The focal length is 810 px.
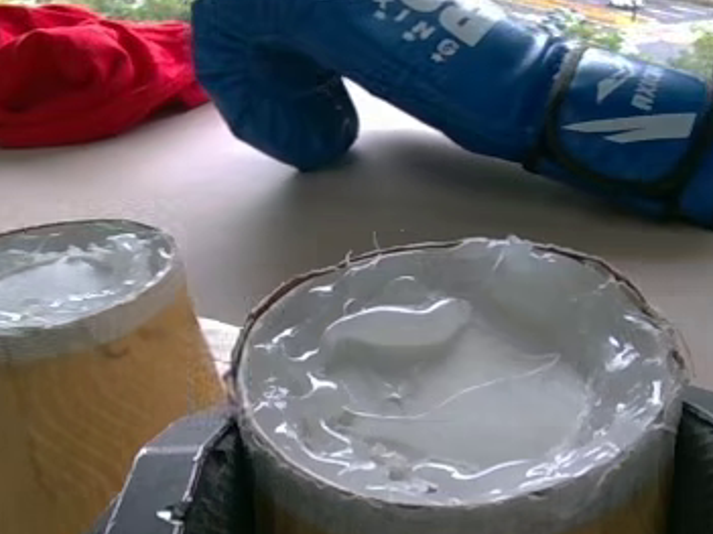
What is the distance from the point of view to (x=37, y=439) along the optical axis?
0.141 meters

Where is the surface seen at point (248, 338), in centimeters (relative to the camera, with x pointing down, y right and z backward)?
(0.9, -1.3, -10.1)

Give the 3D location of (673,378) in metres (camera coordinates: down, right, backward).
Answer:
(0.012, 0.034, -0.086)

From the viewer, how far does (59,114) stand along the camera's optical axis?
0.502 m

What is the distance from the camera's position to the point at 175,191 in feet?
1.368

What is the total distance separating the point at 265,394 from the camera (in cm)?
9.1

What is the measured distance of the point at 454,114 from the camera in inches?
14.05

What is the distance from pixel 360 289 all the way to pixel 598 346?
3.1 cm

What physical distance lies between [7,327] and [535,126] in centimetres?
25.2

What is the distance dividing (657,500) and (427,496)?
2.7cm

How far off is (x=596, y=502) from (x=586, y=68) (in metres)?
0.294

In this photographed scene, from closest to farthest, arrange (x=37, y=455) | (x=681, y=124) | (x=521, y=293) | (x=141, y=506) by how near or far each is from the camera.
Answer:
(x=141, y=506), (x=521, y=293), (x=37, y=455), (x=681, y=124)

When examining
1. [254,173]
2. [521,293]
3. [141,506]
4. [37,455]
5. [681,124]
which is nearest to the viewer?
[141,506]

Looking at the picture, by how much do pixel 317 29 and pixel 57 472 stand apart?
10.68 inches

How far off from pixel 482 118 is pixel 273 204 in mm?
108

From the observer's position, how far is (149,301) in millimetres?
148

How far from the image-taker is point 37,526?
145 millimetres

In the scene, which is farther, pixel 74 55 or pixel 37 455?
pixel 74 55

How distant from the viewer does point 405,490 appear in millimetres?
76

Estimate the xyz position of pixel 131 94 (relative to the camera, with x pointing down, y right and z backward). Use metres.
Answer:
(-0.106, -0.140, -0.512)

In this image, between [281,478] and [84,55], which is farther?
[84,55]

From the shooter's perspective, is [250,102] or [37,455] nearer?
[37,455]

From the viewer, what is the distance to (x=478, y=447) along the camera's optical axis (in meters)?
0.082
